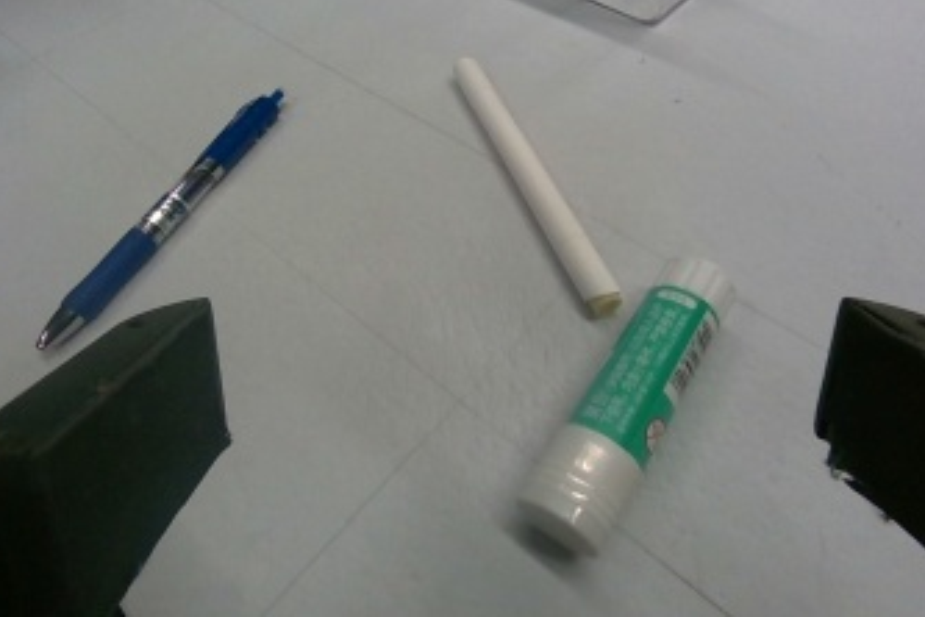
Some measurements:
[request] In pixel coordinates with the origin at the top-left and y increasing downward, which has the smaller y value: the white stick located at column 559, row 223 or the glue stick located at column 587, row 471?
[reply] The white stick.
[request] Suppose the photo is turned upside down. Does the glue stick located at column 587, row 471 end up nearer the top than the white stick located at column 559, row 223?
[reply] Yes.
